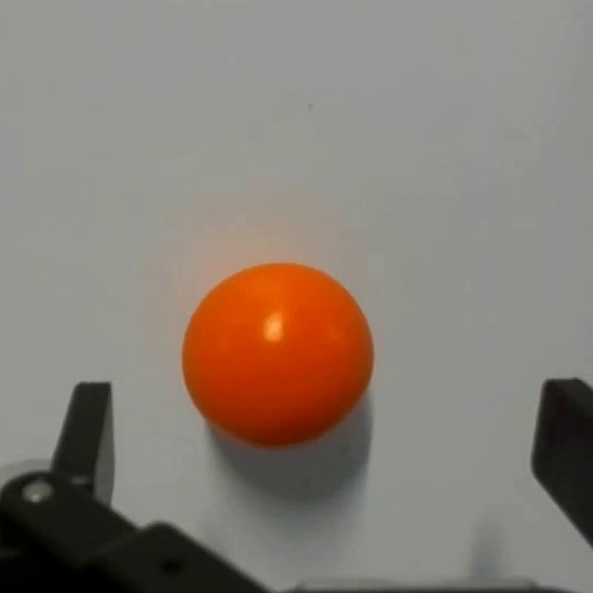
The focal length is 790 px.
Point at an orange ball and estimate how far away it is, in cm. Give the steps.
Location: (280, 341)
Opposite edges: (183, 355), (373, 355)
Span in the image = 373 − 183 = 190 px
Actual span ≈ 4.9 cm
Distance from the camera = focal length × actual span / span in the image = 790 × 4.9 / 190 = 20.4 cm
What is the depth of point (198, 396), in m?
0.208
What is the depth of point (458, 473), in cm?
26.4
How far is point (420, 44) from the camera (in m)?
0.204
